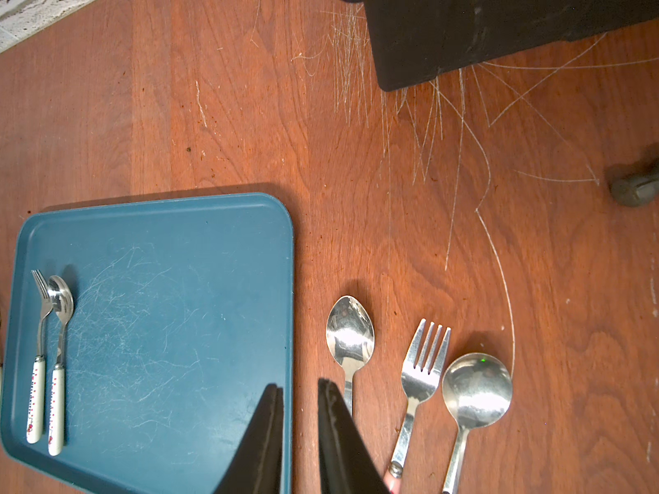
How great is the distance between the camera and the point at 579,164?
0.184 meters

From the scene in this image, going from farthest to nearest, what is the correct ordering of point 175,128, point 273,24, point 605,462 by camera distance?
point 175,128
point 273,24
point 605,462

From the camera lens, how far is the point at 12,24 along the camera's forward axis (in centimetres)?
34.9

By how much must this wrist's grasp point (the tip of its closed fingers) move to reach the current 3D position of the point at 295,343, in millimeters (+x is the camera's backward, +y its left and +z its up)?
(-127, 20, -23)

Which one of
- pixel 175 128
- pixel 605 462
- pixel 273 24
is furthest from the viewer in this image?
pixel 175 128

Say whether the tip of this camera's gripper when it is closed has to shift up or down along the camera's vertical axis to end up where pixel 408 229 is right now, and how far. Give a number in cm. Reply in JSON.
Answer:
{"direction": "up", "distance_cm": 6.1}

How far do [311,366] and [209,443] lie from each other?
11.5 centimetres

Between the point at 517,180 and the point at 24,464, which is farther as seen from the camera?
the point at 24,464

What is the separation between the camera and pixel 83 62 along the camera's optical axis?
325mm

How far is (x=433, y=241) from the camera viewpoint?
202mm

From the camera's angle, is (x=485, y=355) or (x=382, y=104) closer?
(x=485, y=355)

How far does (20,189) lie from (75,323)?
0.208 meters

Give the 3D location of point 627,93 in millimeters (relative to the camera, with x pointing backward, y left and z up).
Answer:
(-182, -177, 86)

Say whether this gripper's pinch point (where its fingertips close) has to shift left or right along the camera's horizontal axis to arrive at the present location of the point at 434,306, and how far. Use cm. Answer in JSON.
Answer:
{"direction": "right", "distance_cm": 7.9}

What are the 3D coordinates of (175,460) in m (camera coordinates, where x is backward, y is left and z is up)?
(-0.240, 0.140, -0.180)

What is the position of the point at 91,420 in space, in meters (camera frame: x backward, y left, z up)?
(-0.269, 0.249, -0.168)

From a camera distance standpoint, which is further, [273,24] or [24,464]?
[24,464]

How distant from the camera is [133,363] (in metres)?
0.260

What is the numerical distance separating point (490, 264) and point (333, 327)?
0.112 meters

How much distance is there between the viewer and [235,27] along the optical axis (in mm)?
264

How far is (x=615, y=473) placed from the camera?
16.9 cm

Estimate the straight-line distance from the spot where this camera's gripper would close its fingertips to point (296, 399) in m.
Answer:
0.140

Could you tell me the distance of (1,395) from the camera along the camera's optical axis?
30.0cm

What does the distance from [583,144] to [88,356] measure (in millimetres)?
457

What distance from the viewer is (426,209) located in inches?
8.06

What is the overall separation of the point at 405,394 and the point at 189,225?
22.8 cm

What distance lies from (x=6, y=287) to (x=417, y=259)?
50.1 centimetres
